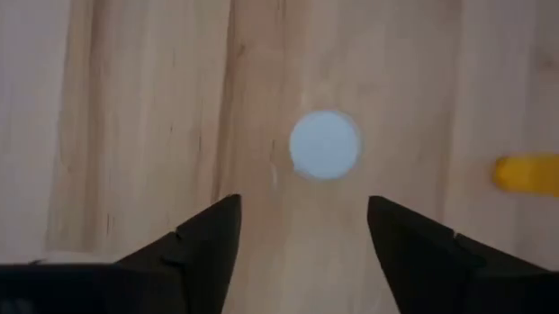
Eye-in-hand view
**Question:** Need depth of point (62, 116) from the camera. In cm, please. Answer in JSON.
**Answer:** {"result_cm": 18.1}

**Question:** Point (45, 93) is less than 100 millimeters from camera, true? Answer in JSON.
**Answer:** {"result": false}

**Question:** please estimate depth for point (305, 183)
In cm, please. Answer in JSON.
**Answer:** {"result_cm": 19.1}

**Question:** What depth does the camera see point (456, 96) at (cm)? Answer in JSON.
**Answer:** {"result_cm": 20.0}

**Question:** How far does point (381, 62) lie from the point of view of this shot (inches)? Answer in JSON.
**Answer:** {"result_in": 7.8}

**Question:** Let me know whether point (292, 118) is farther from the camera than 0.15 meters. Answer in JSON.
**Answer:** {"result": true}

